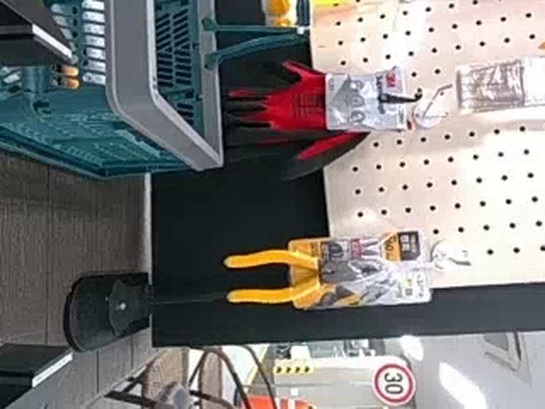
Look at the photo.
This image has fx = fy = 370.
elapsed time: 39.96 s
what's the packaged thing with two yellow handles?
It's a pair of pliers in retail packaging.

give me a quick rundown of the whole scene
The view is turned sideways and shows a pegboard display with packaged items hanging on hooks. Teal and grey plastic baskets sit next to it. The background has a round speed-limit style sign and some cables.

If you stretched a string from the pliers @ (329, 273) straight to the basket @ (140, 94), how long would it be?
It's about 244 millimeters.

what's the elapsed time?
39.96 s

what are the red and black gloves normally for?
Protecting hands during work

